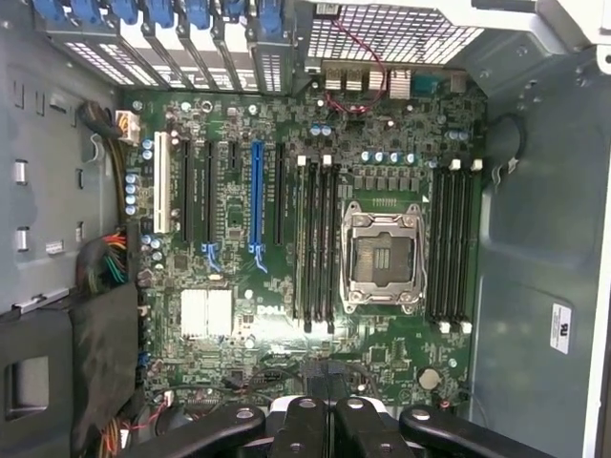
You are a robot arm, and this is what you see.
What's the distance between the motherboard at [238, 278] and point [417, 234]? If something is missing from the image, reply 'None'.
About 16.9 cm.
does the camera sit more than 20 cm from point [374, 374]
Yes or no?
Yes.
